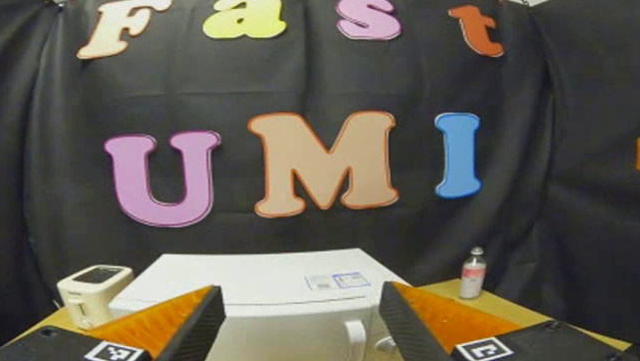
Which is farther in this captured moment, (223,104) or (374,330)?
(223,104)

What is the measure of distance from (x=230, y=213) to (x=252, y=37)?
493 mm

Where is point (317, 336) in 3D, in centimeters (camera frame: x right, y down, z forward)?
(0.1, 23.0, 37.2)

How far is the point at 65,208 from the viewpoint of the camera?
633mm

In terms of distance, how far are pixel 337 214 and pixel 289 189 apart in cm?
13.2

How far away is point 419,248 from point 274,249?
375mm

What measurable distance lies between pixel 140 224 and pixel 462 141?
853 mm

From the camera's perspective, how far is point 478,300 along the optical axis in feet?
2.150

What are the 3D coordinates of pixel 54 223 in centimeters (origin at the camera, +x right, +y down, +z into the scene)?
(-69.6, 13.9, 62.4)

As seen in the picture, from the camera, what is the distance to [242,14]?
2.311ft

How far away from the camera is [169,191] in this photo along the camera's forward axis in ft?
2.257

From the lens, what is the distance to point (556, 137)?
74.8 cm

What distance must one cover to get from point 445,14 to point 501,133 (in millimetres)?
439

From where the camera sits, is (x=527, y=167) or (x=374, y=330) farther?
(x=527, y=167)

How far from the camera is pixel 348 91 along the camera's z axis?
29.76 inches

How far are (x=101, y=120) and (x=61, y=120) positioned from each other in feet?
0.444

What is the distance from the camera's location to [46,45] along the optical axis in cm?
59.4

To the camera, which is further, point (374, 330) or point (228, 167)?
point (228, 167)

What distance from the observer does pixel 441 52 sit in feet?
2.597

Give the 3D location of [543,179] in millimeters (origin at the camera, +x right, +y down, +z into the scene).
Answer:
(702, 6, 825)

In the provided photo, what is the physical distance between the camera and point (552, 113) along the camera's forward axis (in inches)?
30.85
